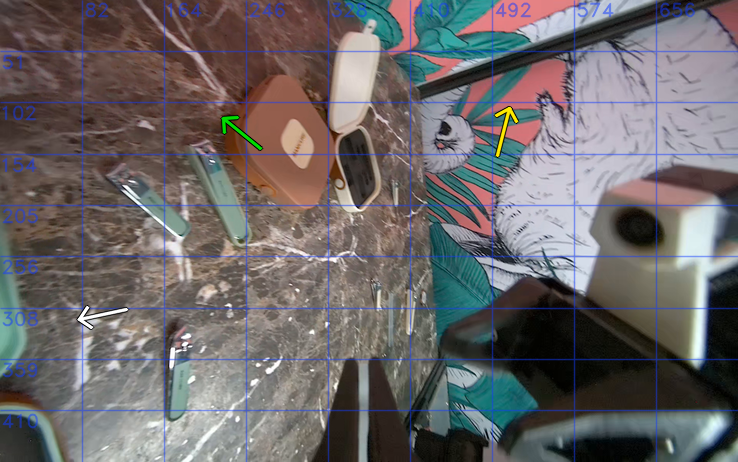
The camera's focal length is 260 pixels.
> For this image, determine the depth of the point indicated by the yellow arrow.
The range from the camera to the point indicated by the yellow arrow is 67.7 cm.
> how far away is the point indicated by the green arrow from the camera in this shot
From the viewpoint of this photo, the point indicated by the green arrow is 23.1 cm away.
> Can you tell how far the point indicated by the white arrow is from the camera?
Relative to the camera, the point indicated by the white arrow sits at a depth of 14.8 cm.
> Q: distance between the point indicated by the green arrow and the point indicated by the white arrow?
In the real scene, the point indicated by the green arrow and the point indicated by the white arrow are separated by 16.7 cm, point to point.
